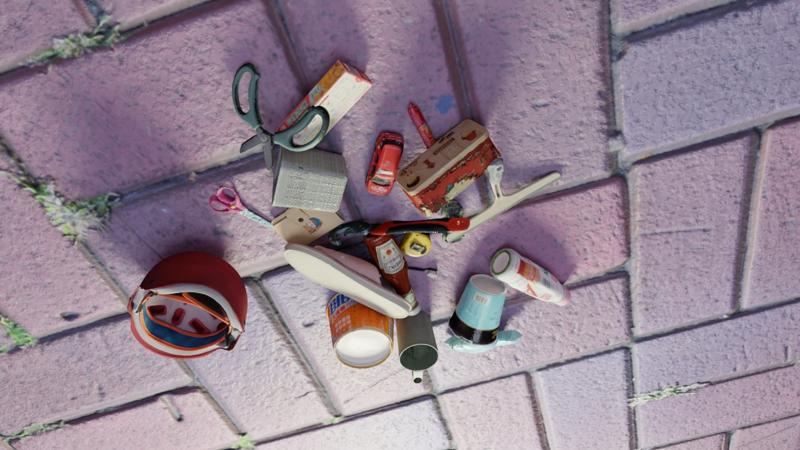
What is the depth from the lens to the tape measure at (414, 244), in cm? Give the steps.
Edges: (400, 244), (431, 244)
Actual size parallel to the image plane ≈ 6.1 cm
Apparent size = 431 − 400 = 31 px
Focal length ≈ 570 px
Distance from the camera = focal length × actual size / apparent size = 570 × 6.1 / 31 = 112.2 cm
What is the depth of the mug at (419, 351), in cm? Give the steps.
Edges: (410, 316), (420, 381)
Actual size parallel to the image plane ≈ 14.4 cm
Apparent size = √((420 − 410)² + (381 − 316)²) = 66 px
Distance from the camera = focal length × actual size / apparent size = 570 × 14.4 / 66 = 124.4 cm
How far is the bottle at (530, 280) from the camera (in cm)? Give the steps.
Edges: (492, 257), (568, 302)
Actual size parallel to the image plane ≈ 18.3 cm
Apparent size = √((568 − 492)² + (302 − 257)²) = 88 px
Distance from the camera = focal length × actual size / apparent size = 570 × 18.3 / 88 = 118.5 cm
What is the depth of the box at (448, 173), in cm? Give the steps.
Edges: (410, 200), (489, 133)
Actual size parallel to the image plane ≈ 17.7 cm
Apparent size = √((489 − 410)² + (200 − 133)²) = 104 px
Distance from the camera = focal length × actual size / apparent size = 570 × 17.7 / 104 = 97.0 cm
